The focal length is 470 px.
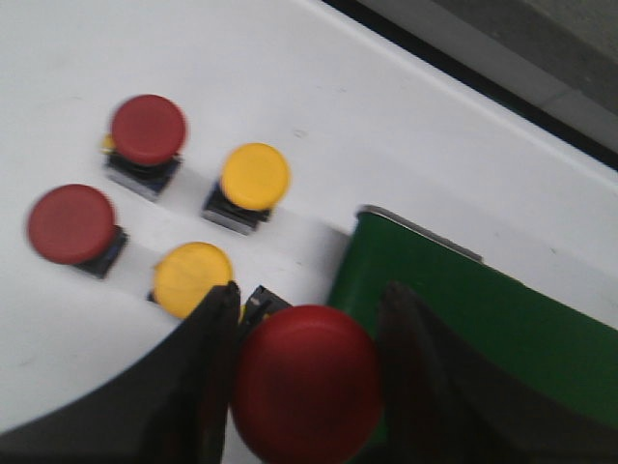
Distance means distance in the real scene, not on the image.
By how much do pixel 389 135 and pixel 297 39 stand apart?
10.5 centimetres

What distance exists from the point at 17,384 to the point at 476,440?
27.4 centimetres

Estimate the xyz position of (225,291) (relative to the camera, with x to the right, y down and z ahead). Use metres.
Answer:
(-0.021, 0.020, 0.116)

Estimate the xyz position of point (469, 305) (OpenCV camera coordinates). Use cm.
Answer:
(9.4, 5.6, 27.9)

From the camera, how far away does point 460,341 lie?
93 millimetres

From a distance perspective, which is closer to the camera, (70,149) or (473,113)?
(70,149)

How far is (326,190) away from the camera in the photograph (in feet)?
1.14

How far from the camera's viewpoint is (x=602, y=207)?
42.2 cm

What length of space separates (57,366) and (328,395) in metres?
0.22

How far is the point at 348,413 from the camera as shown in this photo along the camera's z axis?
111 mm

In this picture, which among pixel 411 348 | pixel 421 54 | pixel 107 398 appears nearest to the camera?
pixel 107 398

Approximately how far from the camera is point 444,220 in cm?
37.0

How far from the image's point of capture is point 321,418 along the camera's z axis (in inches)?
4.30

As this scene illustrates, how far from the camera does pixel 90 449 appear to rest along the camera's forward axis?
56mm

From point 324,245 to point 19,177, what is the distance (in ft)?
0.65

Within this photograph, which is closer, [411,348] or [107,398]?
[107,398]

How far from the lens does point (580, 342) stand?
29.6cm

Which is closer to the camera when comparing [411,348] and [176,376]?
[176,376]

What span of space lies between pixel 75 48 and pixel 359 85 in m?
0.20

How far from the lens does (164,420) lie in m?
0.07

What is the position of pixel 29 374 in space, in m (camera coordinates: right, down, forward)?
(-0.155, 0.091, 0.264)

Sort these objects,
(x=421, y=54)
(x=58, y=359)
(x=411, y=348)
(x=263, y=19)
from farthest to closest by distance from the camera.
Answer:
1. (x=421, y=54)
2. (x=263, y=19)
3. (x=58, y=359)
4. (x=411, y=348)
